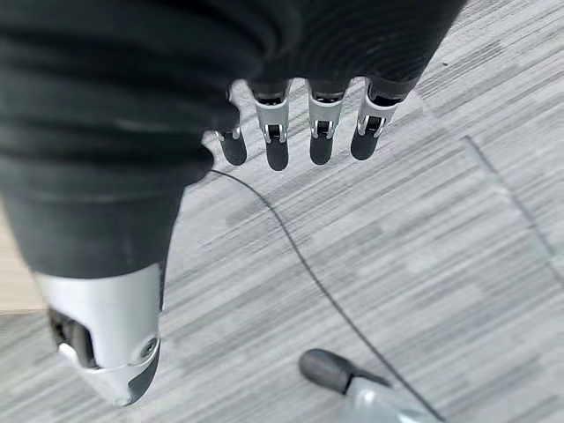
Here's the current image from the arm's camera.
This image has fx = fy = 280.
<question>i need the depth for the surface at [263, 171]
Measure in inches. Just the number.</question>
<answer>25.5</answer>
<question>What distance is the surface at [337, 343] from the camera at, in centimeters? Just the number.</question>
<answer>54.9</answer>
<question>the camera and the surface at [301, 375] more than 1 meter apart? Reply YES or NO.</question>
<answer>NO</answer>
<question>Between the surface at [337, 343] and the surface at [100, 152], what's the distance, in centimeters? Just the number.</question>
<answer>58.4</answer>
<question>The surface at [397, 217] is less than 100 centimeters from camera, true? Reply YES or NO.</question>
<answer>YES</answer>
